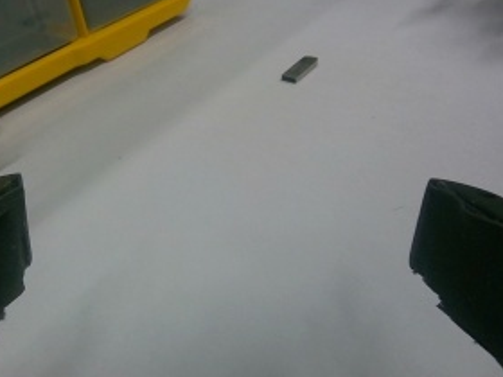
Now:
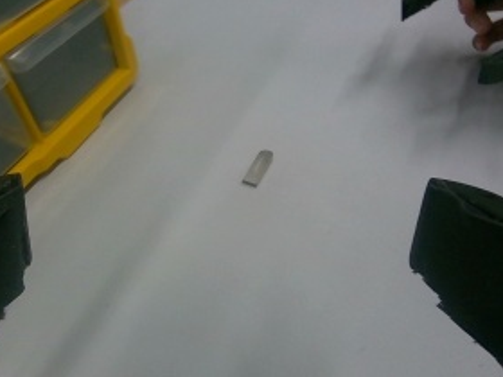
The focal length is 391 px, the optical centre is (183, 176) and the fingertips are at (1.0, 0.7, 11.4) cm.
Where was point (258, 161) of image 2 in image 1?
[300, 64]
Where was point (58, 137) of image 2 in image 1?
[104, 33]
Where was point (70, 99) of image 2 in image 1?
[120, 6]
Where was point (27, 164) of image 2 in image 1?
[69, 50]
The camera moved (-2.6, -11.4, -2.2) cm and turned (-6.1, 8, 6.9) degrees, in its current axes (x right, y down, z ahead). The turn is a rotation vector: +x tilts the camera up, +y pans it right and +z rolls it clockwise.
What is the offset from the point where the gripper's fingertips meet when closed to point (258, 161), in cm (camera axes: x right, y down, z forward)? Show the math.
Match in image 1: (300, 64)
Lens distortion: small
Corrected for the turn = (300, 64) rotated by (6.1, -8, -6.9) degrees = (229, 11)
Shift in y = 11 − 161 = -150 px
Pixels from centre = 11 − 176 = -165 px
Depth = (focal length × move down − pixels from centre × move ahead) ÷ shift = (391 × (-11.4) − (-165) × (-2.2)) ÷ (-150) = (-4457.4 − 363) ÷ (-150) = -4820.4 ÷ (-150) = 32.1 cm
Right of the camera = (x − centre x) × depth ÷ focal length = (258 − 183) × 32.1 ÷ 391 = 6.2 cm
Down from the camera = (y − centre y) × depth ÷ focal length = (161 − 176) × 32.1 ÷ 391 = -1.2 cm
From the fingertips = (right, down, depth) − fingertips = (6.2, -1.2, 32.1) − (1.0, 0.7, 11.4) = (5.2, -1.9, 20.7) cm
Between the fingers? no
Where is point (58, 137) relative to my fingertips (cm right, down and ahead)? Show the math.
Match in image 1: (104, 33)
Lens distortion: small
Corrected for the turn = (104, 33) rotated by (6.1, -8, -6.9) degrees = (19, -9)
Shift in y = -9 − 137 = -146 px
Pixels from centre = -9 − 176 = -185 px
Depth = (focal length × move down − pixels from centre × move ahead) ÷ shift = (391 × (-11.4) − (-185) × (-2.2)) ÷ (-146) = (-4457.4 − 407) ÷ (-146) = -4864.4 ÷ (-146) = 33.3 cm
Right of the camera = (x − centre x) × depth ÷ focal length = (58 − 183) × 33.3 ÷ 391 = -10.6 cm
Down from the camera = (y − centre y) × depth ÷ focal length = (137 − 176) × 33.3 ÷ 391 = -3.3 cm
From the fingertips = (right, down, depth) − fingertips = (-10.6, -3.3, 33.3) − (1.0, 0.7, 11.4) = (-11.6, -4.0, 21.9) cm
Between the fingers? no
